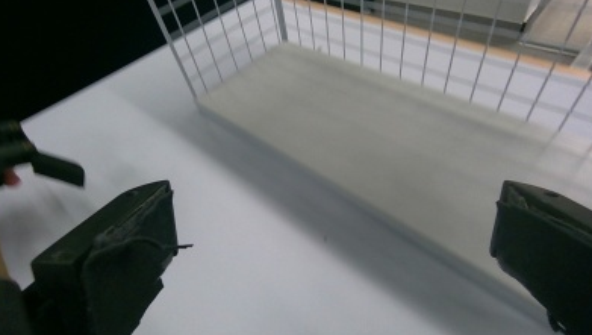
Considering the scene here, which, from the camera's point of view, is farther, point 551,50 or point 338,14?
point 551,50

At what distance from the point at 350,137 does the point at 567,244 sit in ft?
0.801

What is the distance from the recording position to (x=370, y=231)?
0.841ft

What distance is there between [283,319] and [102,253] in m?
0.187

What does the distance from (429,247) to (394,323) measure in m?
0.059

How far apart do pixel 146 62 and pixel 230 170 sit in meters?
0.289

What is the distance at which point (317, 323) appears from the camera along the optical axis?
21.9 cm

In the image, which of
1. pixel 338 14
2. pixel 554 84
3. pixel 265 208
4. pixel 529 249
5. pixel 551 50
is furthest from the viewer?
pixel 551 50

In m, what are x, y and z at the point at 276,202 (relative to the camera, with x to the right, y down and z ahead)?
(-0.017, 0.031, 0.290)

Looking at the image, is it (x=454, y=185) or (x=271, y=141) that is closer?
(x=454, y=185)

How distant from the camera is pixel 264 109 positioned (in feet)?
1.157

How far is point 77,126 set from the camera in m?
0.420

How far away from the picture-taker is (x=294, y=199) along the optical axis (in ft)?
0.946

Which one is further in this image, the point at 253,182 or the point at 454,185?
the point at 253,182

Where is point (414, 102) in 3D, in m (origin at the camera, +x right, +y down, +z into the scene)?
(0.117, -0.064, 0.322)

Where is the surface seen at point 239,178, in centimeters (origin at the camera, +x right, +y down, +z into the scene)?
(-5.3, 1.0, 31.6)

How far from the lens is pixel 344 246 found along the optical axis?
0.251 m

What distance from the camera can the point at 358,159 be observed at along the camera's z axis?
0.935ft

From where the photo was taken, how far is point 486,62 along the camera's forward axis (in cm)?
36.7

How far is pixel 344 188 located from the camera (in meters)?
0.268

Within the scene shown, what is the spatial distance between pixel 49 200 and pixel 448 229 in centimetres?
37.6

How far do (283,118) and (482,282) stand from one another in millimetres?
223

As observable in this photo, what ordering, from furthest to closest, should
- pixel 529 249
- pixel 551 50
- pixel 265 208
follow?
pixel 551 50
pixel 265 208
pixel 529 249
